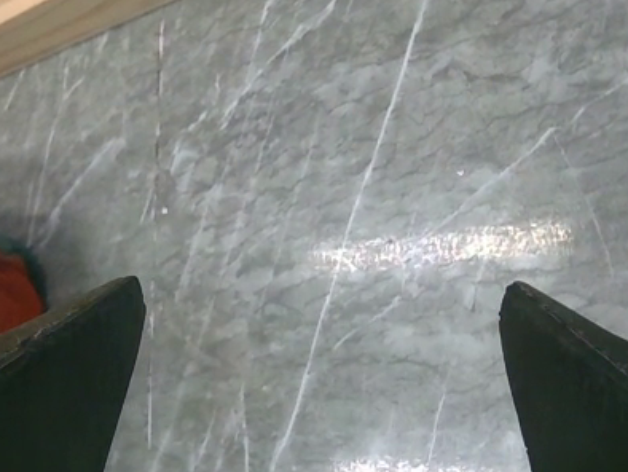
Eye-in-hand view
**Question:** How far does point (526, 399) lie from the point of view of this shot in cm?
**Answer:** Its depth is about 12.7 cm.

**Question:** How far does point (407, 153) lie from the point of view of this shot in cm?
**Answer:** Its depth is about 31.1 cm.

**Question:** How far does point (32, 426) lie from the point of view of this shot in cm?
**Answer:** Its depth is about 10.2 cm.

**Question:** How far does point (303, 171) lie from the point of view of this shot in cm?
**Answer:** Its depth is about 34.6 cm.

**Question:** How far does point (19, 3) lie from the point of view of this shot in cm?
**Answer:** Its depth is about 44.1 cm.

